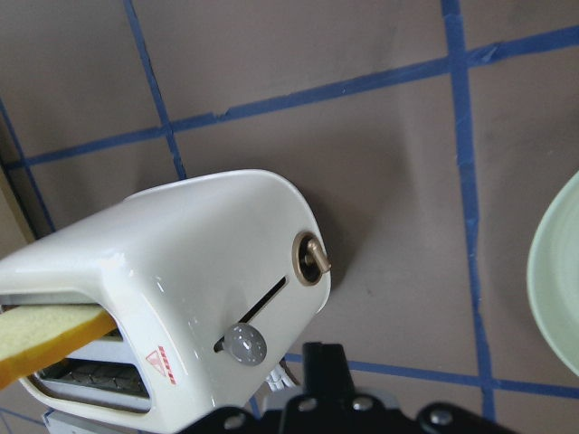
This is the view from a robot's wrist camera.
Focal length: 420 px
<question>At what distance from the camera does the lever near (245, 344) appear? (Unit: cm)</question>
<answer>Estimated at 21.6 cm.</answer>
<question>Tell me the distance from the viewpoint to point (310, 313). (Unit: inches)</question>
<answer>The depth is 12.4 in.</answer>
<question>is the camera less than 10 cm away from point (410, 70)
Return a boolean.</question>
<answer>false</answer>
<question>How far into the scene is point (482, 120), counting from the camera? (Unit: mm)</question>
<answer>It's about 256 mm away.</answer>
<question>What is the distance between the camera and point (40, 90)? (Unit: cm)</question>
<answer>Close to 43.5 cm.</answer>
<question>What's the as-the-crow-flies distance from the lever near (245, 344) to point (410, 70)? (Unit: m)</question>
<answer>About 0.193 m apart.</answer>
